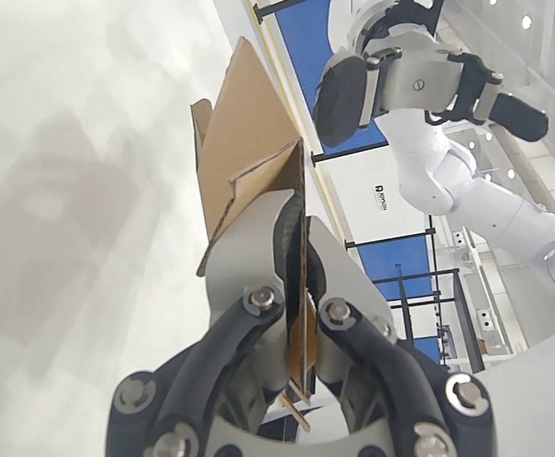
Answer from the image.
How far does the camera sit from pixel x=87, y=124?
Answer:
259 mm
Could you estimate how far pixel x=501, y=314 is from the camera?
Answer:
4574 mm
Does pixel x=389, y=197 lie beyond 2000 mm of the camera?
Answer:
yes
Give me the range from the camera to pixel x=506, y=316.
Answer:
4562 mm
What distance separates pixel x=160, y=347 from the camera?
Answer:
295 mm
